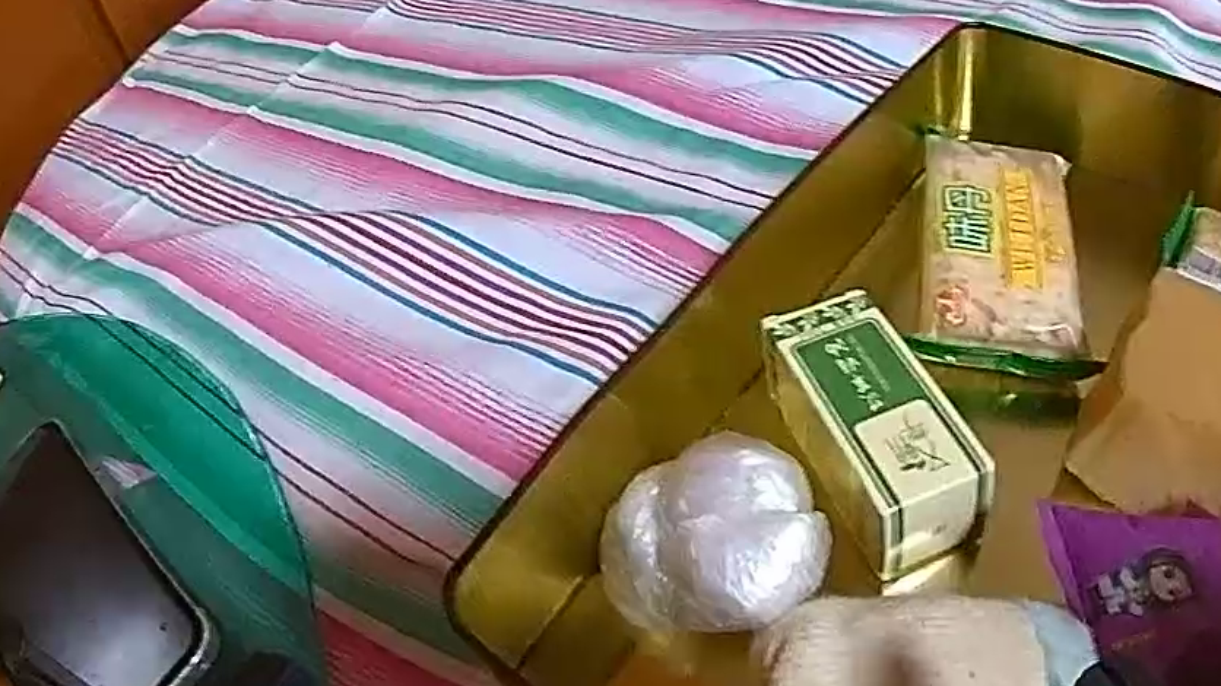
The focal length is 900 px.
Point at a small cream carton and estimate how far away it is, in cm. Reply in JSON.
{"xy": [897, 466], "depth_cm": 20.1}
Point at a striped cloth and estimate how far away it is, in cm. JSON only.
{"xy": [418, 175], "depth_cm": 35.6}
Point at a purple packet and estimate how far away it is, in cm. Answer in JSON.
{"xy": [1156, 584], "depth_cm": 16.7}
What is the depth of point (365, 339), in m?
0.297
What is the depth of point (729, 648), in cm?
20.9
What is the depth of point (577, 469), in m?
0.204
